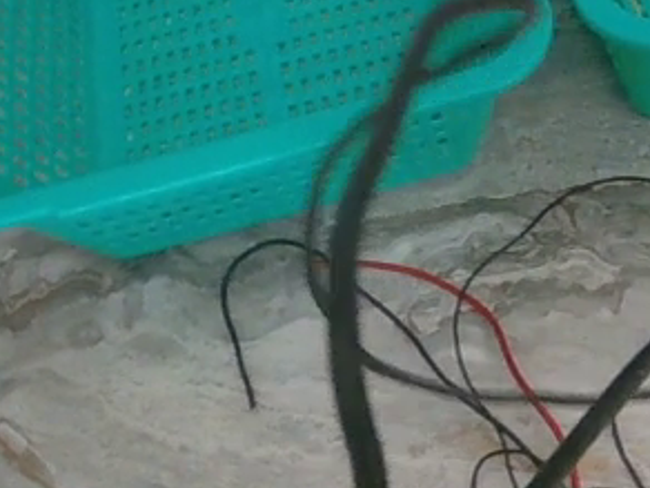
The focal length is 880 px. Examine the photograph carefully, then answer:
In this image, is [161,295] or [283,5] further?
[283,5]

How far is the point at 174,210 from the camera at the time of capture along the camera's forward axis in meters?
0.40

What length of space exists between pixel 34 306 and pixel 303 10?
0.703 ft

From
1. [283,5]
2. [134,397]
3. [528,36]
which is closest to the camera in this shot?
[528,36]

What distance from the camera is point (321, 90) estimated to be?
0.47m

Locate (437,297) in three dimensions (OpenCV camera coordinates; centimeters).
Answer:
(5.2, 2.5, 40.0)

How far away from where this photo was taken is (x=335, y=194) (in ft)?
1.37

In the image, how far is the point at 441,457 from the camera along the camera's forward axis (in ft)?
1.20

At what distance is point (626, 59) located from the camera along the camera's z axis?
0.37 meters

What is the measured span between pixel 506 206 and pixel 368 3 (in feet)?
0.50

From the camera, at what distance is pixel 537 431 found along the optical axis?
359 millimetres

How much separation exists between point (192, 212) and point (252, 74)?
11.8 cm

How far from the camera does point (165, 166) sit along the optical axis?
1.106ft

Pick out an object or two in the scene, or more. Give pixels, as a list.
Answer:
- black cable [348,286]
- red cable [508,353]

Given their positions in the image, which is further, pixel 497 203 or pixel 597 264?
pixel 497 203

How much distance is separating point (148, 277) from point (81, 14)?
178mm

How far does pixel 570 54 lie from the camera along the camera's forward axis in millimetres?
445

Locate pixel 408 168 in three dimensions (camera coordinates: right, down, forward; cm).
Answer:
(3.9, -3.5, 40.7)
